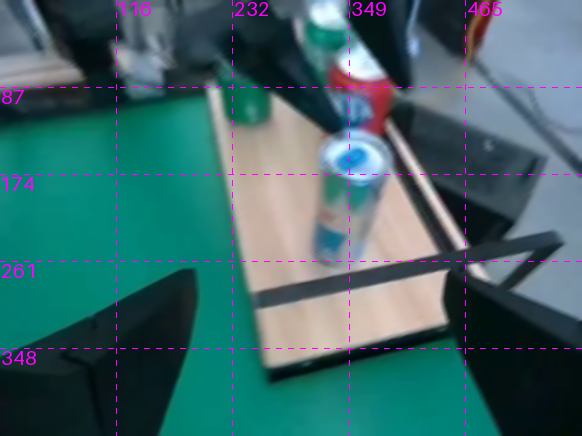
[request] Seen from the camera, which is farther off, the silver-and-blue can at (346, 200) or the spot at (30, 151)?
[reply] the spot at (30, 151)
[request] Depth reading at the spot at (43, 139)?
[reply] 0.557 m
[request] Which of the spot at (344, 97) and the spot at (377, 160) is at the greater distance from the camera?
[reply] the spot at (344, 97)
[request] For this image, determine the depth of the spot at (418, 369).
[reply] 0.379 m
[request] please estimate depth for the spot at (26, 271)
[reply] 0.432 m
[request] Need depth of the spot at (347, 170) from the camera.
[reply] 0.291 m
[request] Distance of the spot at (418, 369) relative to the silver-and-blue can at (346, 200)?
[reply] 0.195 m
